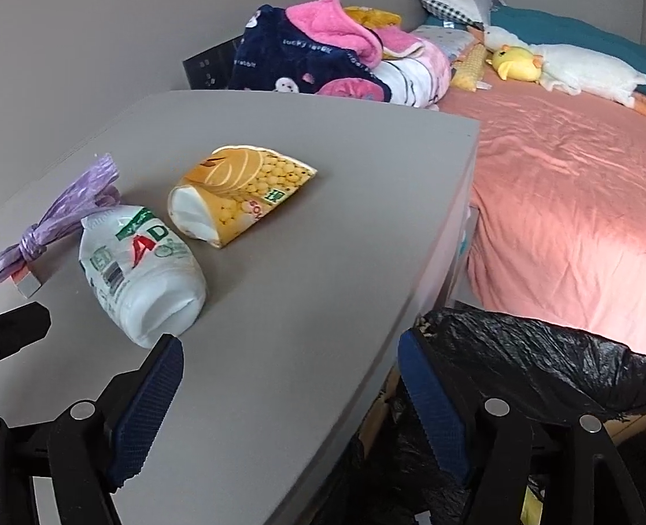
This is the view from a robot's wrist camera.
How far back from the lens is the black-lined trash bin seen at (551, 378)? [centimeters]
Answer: 25 centimeters
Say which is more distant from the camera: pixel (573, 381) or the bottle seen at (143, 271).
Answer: Pixel (573, 381)
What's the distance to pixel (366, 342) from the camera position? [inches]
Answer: 7 inches
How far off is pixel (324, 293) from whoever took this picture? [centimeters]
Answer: 20 centimeters
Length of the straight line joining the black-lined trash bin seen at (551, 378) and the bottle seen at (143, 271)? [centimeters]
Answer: 32 centimeters
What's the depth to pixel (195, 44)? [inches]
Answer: 20 inches
